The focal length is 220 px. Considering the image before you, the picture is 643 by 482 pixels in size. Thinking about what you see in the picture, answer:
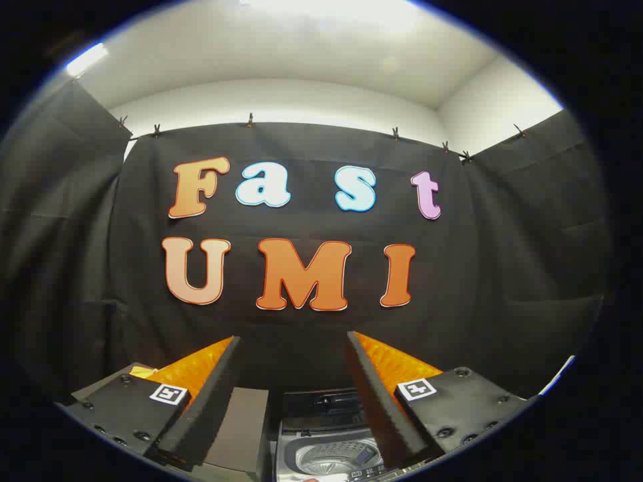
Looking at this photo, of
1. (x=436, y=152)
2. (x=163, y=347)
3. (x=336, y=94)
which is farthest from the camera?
(x=336, y=94)

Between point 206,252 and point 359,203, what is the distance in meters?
0.718

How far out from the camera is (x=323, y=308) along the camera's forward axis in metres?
0.850

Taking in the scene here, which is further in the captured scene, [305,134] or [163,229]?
[305,134]

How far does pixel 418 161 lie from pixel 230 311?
4.436ft

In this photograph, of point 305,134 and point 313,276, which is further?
point 305,134

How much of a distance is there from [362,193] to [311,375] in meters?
0.991

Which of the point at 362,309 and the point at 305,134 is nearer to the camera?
the point at 362,309

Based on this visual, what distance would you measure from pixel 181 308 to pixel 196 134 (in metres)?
1.063

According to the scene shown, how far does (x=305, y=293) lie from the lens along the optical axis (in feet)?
2.771

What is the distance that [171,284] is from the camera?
76.0 centimetres

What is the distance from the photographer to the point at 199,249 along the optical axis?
0.812m

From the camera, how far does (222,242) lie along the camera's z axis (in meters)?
0.830

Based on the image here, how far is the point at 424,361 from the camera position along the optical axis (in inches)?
34.89

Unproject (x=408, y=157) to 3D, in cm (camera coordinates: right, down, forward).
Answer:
(52.5, -55.6, 110.7)

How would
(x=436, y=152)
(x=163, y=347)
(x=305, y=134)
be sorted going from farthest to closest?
(x=436, y=152) → (x=305, y=134) → (x=163, y=347)

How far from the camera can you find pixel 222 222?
0.849m

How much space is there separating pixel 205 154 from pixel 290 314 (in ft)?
3.220

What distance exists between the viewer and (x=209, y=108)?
1161 millimetres

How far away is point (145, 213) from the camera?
0.782m

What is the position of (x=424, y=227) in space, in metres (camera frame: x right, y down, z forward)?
(0.532, -0.077, 1.019)

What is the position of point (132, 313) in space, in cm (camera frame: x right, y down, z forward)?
(-89.5, 40.9, 67.7)

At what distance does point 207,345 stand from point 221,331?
0.118 meters
